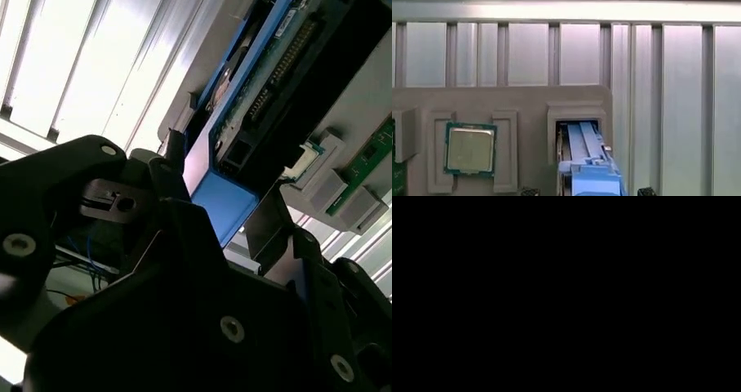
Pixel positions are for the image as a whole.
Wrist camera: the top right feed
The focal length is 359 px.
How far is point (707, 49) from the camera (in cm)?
27.7
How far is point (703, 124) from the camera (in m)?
0.275
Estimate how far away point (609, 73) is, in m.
0.275
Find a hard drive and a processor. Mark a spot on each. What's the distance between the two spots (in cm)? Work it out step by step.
Hard drive: pixel (591, 184), depth ≈ 11.4 cm
Processor: pixel (469, 149), depth ≈ 25.3 cm
Difference in the image plane ≈ 8.2 cm
Depth difference = 25.3 - 11.4 = 13.9 cm
Total distance = sqrt(difference in the image plane^2 + depth difference^2) = sqrt(8.2^2 + 13.9^2) = 16.1 cm
